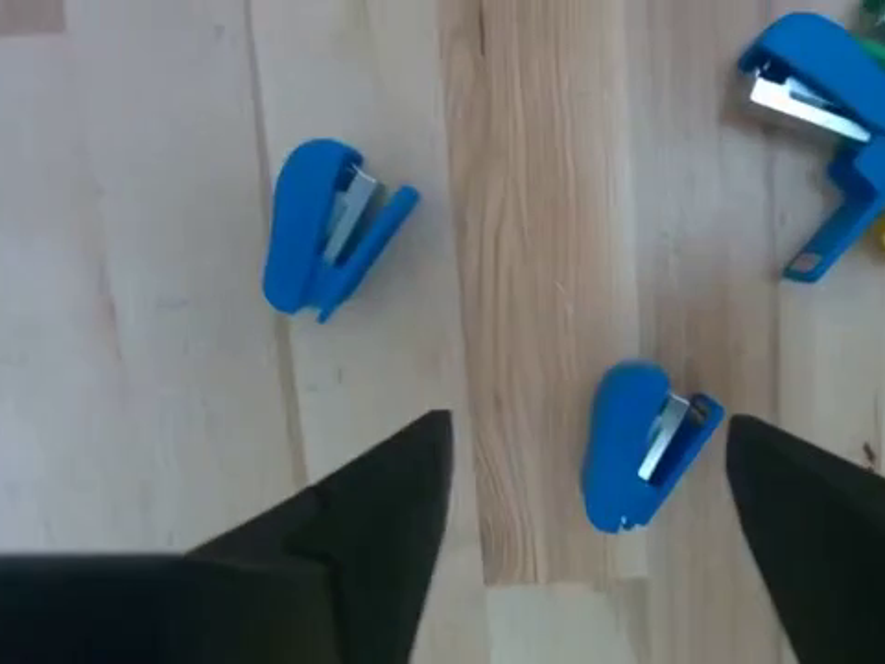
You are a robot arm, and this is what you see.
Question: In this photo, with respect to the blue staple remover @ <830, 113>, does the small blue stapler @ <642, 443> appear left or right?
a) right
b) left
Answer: b)

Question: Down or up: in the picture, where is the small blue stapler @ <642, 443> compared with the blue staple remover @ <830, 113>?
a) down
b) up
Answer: a)

